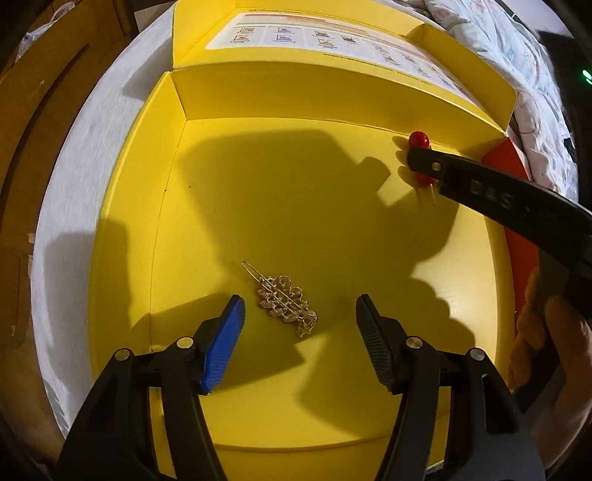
please estimate depth for the spot at <385, 74>
No need to be exact. Say it as you would aloud. One hundred thirty-two millimetres
If I drew a straight line from the gold rhinestone hair clip at <287, 300> to the open yellow box at <192, 192>, how long would it be? No need to be exact. Say it as you would aloud. Ninety-five millimetres
Could you check if the open yellow box at <192, 192> is closer to the camera than 80 millimetres? (Y/N) N
Need depth of the gold rhinestone hair clip at <287, 300> from the camera. No need to be exact. Say it as you would aloud. One hundred twenty-five millimetres
